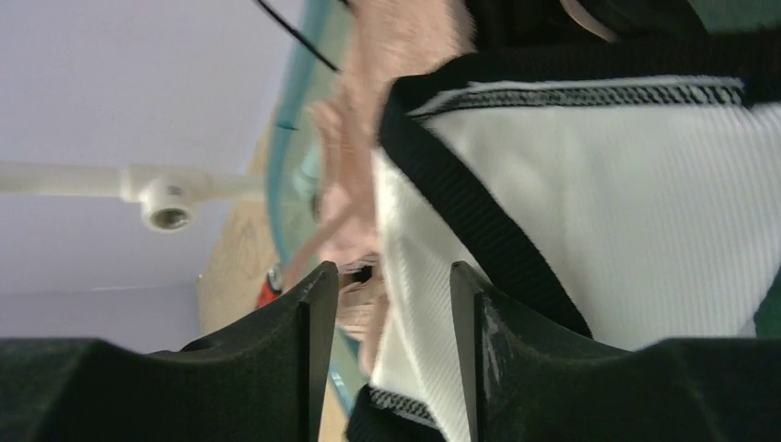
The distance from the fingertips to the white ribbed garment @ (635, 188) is 83 mm.
